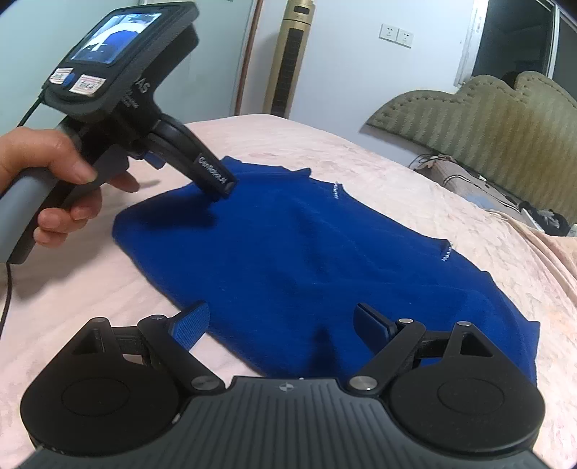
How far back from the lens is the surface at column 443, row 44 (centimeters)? approx. 93.2 centimeters
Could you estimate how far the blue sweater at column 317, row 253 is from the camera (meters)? approx. 0.244 meters
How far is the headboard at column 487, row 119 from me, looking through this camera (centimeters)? approx. 100.0 centimeters
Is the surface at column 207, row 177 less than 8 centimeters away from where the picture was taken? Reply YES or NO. NO
